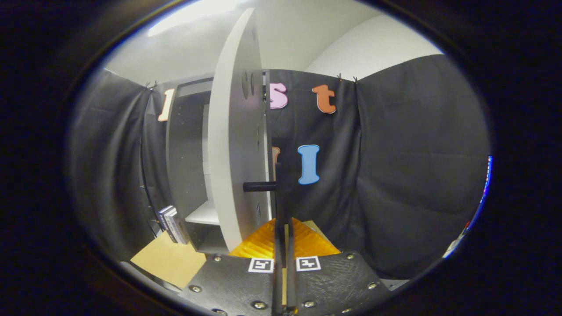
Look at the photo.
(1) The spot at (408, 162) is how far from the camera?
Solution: 25.9 inches.
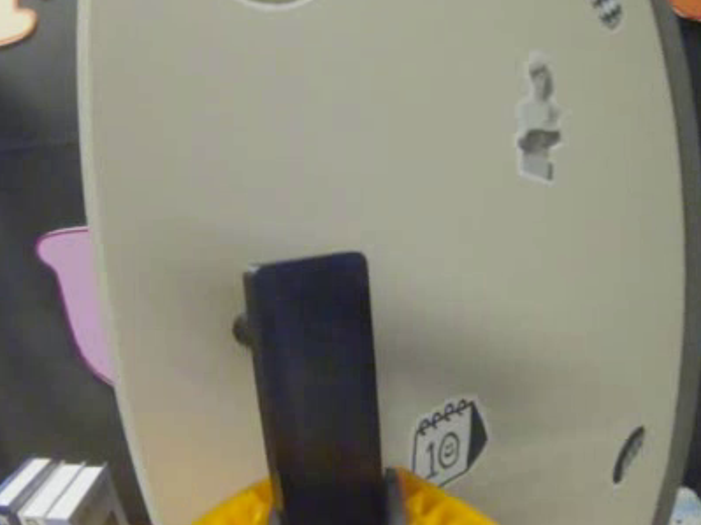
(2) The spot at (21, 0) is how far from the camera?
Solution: 27.1 inches.
